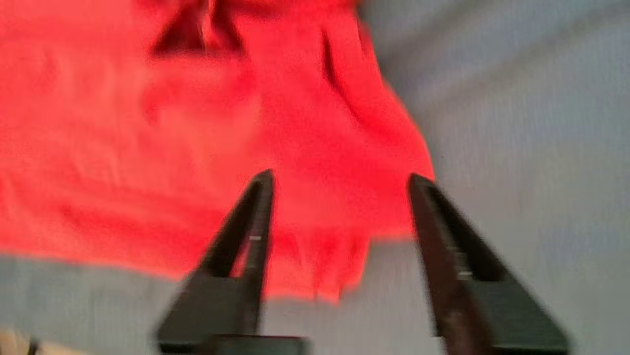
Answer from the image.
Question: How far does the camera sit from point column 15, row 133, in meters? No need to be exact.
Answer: Close to 0.23 m.

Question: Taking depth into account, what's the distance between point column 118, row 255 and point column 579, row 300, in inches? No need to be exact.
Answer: 12 in or so.

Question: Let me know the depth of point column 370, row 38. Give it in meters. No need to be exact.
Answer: I'd say 0.19 m.

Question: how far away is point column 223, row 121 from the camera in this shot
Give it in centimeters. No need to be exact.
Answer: That's 19 cm.

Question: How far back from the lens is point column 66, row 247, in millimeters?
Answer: The depth is 252 mm.

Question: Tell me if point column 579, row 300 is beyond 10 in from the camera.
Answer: No.

